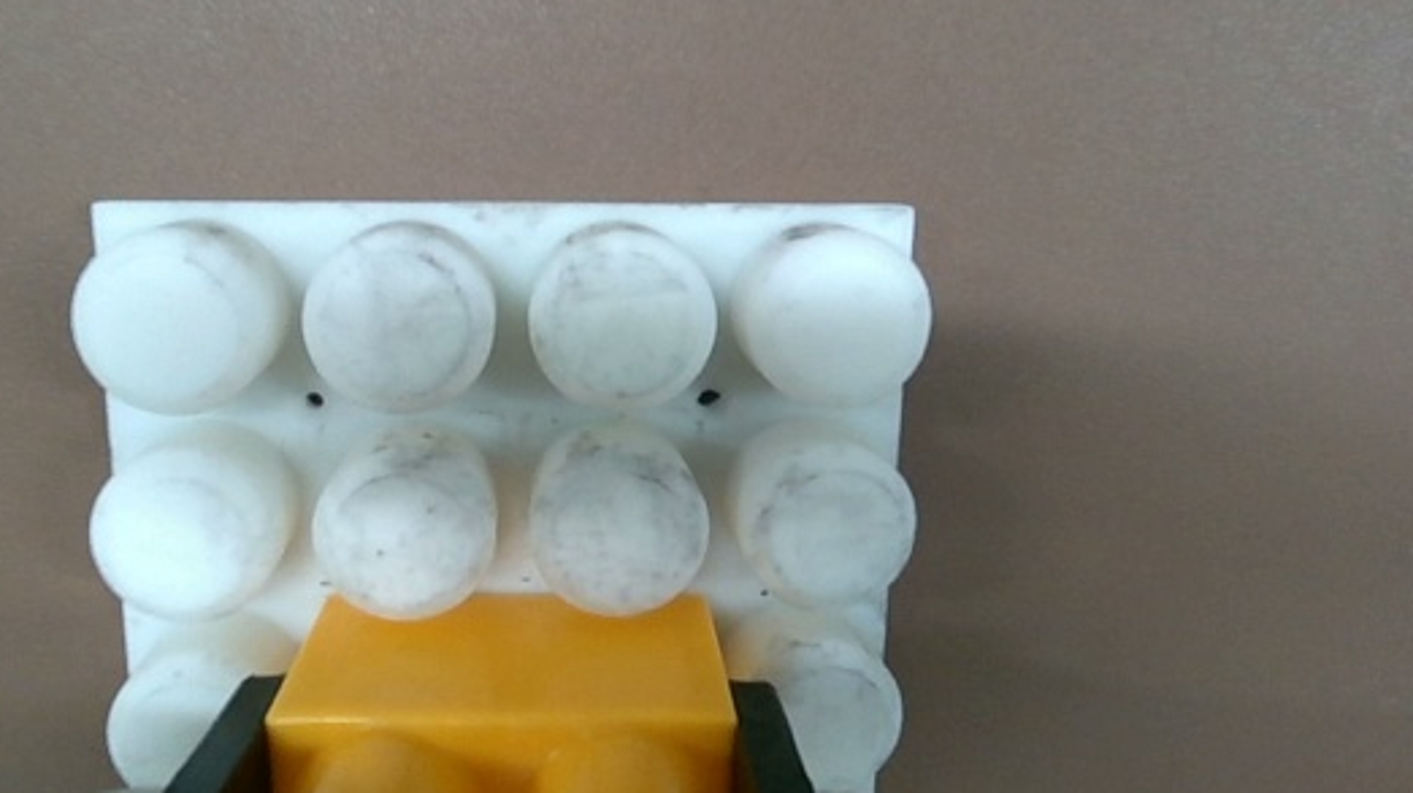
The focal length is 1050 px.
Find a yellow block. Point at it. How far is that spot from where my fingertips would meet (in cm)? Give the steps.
Where the fingertips would meet: at (508, 730), depth ≈ 16.4 cm
Yellow block: at (502, 756), depth ≈ 13.0 cm
Forward = object depth − fingertip depth = 13.0 − 16.4 = -3.4 cm
Right of the fingertips ≈ 0.1 cm
Down from the fingertips ≈ -1.0 cm
Straight-line distance = √(forward² + right² + down²) = √((-3.4)² + 0.1² + (-1.0)²) = 3.5 cm
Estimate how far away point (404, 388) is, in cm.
14.6
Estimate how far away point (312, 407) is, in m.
0.160
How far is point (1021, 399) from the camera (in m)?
0.181
